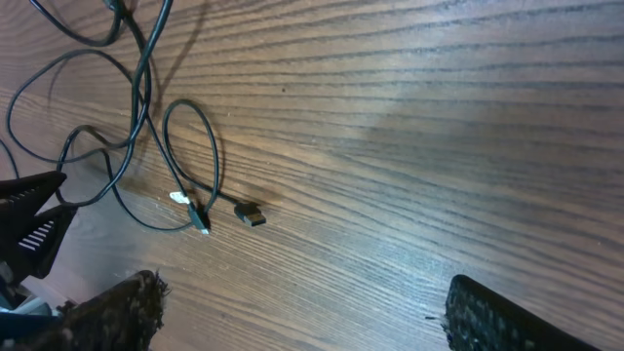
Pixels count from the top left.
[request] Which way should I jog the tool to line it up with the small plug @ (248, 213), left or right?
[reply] left
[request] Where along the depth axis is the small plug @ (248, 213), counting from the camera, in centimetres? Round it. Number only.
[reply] 24
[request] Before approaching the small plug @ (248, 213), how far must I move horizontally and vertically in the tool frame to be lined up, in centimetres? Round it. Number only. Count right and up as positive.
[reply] (-5, -5)
